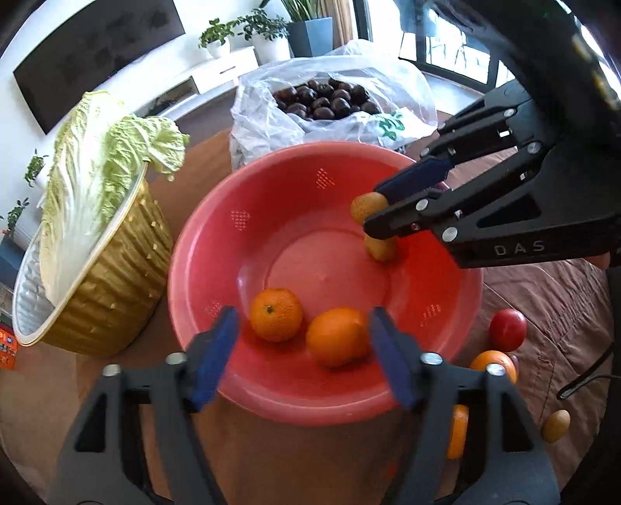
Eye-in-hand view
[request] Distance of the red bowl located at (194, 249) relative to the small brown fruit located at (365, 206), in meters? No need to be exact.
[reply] Around 0.12 meters, point to point.
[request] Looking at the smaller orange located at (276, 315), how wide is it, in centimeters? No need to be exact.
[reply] Just about 4 centimeters.
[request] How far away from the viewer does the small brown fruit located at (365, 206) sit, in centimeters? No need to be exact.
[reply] Estimated at 15 centimeters.
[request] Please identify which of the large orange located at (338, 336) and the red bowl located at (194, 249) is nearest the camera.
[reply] It looks like the large orange is nearer.
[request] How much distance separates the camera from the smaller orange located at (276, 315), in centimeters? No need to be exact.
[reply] It's 14 centimeters away.
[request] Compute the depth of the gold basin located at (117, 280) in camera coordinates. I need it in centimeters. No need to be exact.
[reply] The gold basin located at (117, 280) sits about 14 centimeters away.
